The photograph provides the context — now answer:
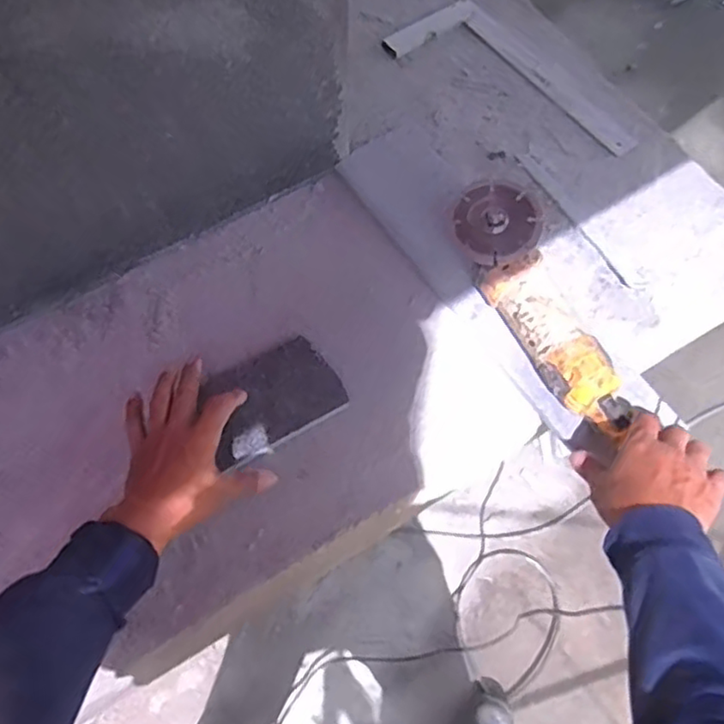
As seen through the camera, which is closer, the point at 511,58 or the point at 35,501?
the point at 35,501

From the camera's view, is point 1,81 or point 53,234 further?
point 53,234

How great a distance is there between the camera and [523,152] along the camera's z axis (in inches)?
35.18

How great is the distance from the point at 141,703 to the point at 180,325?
2.943ft

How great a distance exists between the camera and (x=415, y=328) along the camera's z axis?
781 mm

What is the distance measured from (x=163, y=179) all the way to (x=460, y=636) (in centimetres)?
104.9

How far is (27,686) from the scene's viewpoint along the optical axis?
0.452 m

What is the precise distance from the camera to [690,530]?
52.6 cm

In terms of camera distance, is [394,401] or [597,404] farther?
[394,401]

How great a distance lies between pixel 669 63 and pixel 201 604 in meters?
2.181

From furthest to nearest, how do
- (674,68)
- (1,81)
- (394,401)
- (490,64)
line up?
(674,68)
(490,64)
(394,401)
(1,81)

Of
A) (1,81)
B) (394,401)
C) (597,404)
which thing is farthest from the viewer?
(394,401)

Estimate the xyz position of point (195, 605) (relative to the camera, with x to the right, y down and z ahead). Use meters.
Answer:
(-0.167, 0.243, 0.661)

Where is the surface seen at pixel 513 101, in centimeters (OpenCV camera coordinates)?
(21.2, -36.5, 92.8)

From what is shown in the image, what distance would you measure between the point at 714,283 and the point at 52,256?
2.526 feet

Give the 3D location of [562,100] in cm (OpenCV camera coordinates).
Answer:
(28.3, -36.9, 93.4)

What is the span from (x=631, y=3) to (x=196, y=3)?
2.068 metres

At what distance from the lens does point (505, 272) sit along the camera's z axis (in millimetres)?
706

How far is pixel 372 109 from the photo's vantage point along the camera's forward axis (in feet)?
2.969

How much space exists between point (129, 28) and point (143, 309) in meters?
0.316

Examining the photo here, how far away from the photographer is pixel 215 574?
2.194ft

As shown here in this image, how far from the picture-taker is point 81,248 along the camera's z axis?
0.730 meters

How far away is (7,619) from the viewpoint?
1.520 ft
